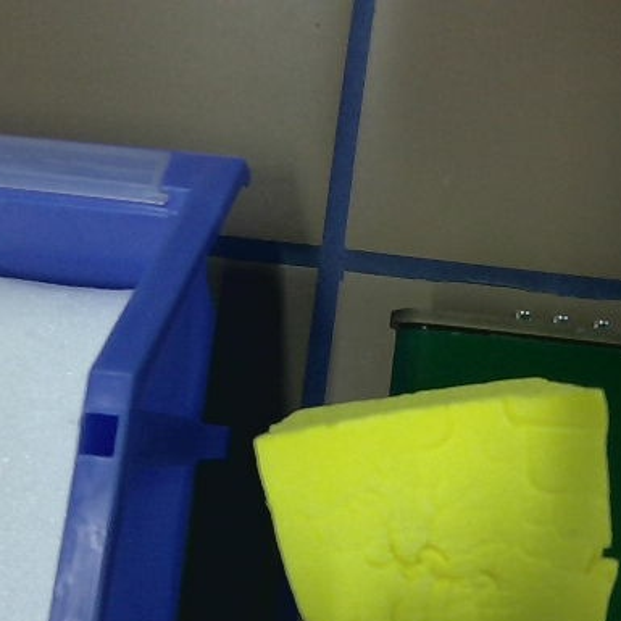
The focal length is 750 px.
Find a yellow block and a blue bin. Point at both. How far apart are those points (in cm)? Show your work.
Yellow block: pixel (442, 515), depth ≈ 13.7 cm
Blue bin: pixel (66, 213), depth ≈ 24.9 cm
Difference across the image ≈ 14.3 cm
Depth difference = 24.9 − 13.7 = 11.2 cm
Total distance = √(difference across the image² + depth difference²) = √(14.3² + 11.2²) = 18.2 cm
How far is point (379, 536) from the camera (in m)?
0.14
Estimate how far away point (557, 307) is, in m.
0.31
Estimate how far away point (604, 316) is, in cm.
31.0
